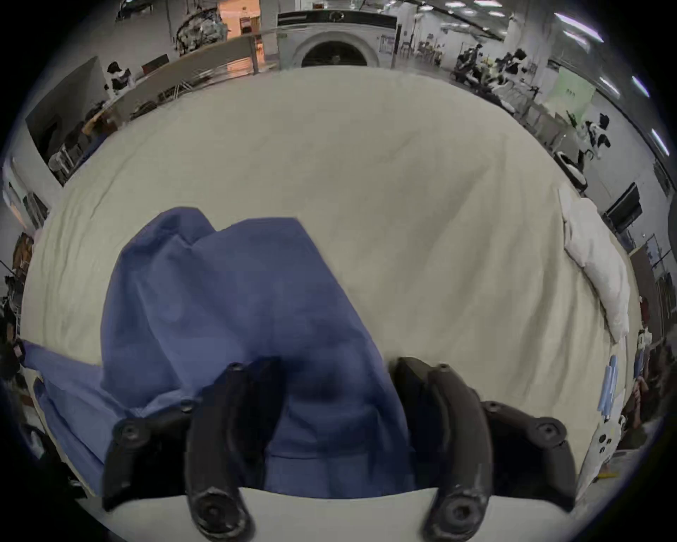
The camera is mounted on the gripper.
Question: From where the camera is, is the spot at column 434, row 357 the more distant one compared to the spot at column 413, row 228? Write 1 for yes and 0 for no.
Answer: 0

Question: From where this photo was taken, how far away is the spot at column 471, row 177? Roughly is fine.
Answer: 16 cm

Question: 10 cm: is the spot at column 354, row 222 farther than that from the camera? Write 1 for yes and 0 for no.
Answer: 1

